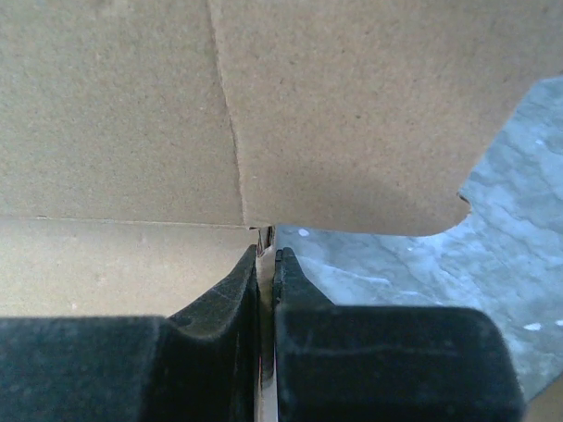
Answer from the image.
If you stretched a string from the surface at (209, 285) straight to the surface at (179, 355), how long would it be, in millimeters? Approx. 137 mm.
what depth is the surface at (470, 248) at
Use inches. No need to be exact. Approx. 6 in.
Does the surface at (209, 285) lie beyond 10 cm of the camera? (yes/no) Yes.
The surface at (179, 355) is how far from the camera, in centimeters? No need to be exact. Approx. 4 cm.
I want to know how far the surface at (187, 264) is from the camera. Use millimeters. Approx. 170 mm.
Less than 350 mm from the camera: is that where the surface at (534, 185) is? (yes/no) Yes.
